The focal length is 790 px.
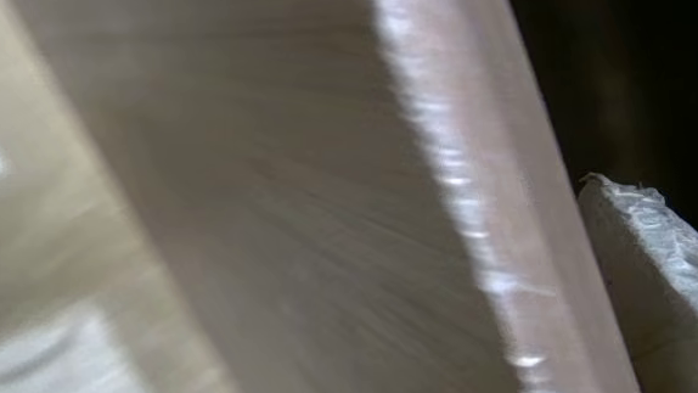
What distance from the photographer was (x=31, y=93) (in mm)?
411

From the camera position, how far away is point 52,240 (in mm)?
442

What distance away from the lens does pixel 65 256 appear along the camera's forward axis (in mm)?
451

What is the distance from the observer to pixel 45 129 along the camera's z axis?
420 millimetres

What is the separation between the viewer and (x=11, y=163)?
414 millimetres
